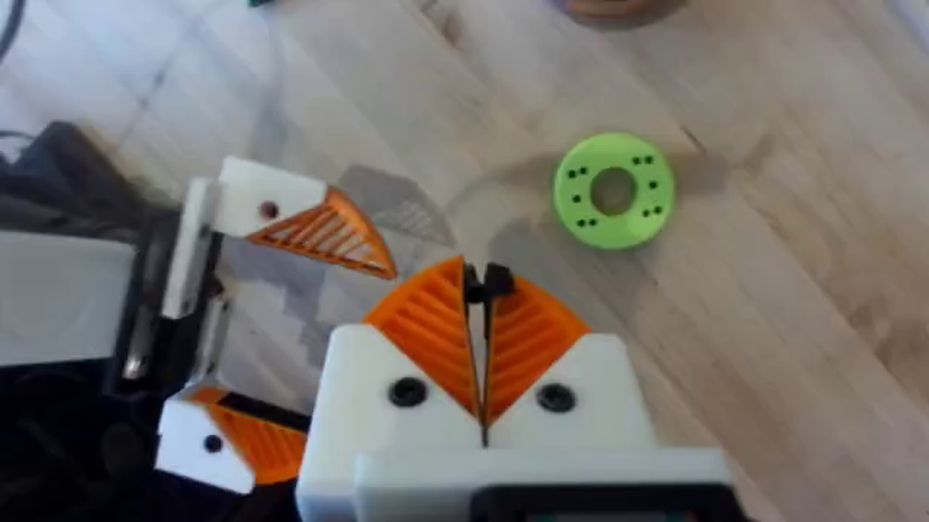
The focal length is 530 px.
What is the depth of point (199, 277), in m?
0.273
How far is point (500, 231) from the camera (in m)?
0.432
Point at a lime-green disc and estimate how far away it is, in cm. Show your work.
Pixel: (607, 151)
Edge pixels: (553, 191), (674, 191)
Apparent size = 674 − 553 = 121 px
Physical size ≈ 8.9 cm
Depth = focal length × physical size ÷ apparent size = 530 × 8.9 ÷ 121 = 39.0 cm
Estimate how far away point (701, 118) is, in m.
0.403
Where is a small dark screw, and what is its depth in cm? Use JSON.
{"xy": [408, 392], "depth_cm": 13.7}
